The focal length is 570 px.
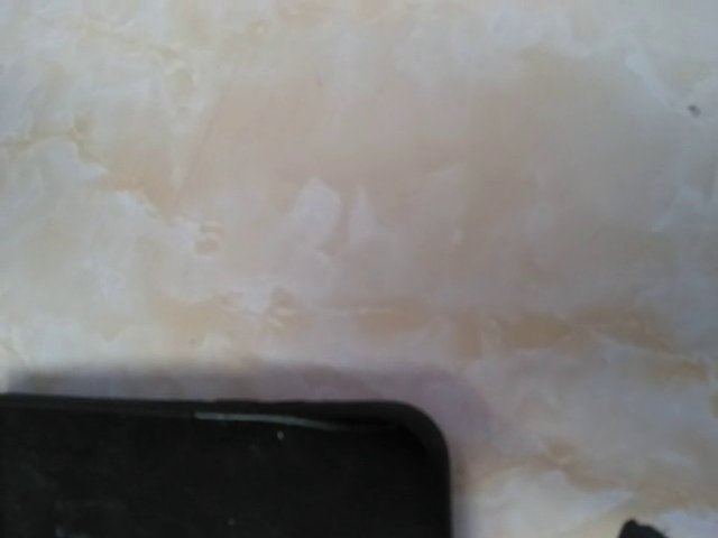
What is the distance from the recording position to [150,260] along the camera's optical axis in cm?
15.6

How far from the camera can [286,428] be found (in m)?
0.137

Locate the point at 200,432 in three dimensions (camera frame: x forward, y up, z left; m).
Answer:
(0.143, -0.042, 0.040)

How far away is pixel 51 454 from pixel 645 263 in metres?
0.171

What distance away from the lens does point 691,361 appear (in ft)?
0.382

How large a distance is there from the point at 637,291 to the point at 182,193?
0.120 metres

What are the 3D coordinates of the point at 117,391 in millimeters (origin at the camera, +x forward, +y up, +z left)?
(155, -35, 68)

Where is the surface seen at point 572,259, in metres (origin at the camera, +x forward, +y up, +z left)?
(0.126, 0.002, -0.050)

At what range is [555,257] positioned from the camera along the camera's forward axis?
0.417 ft

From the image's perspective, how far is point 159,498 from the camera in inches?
5.69

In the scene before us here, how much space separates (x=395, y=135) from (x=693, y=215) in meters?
0.074

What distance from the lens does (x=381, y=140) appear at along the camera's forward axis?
14.2 cm

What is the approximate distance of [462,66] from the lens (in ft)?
0.452

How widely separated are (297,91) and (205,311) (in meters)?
0.064

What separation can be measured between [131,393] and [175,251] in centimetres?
4.2

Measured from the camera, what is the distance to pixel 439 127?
138 millimetres

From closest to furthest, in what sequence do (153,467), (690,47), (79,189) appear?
1. (690,47)
2. (153,467)
3. (79,189)

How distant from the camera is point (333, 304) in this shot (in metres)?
0.140

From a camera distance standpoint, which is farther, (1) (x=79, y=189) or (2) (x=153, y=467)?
(1) (x=79, y=189)

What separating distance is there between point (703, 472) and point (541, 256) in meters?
0.062

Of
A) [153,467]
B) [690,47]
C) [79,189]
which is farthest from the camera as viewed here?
[79,189]

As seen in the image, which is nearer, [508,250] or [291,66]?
[508,250]

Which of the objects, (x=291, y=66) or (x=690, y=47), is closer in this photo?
(x=690, y=47)
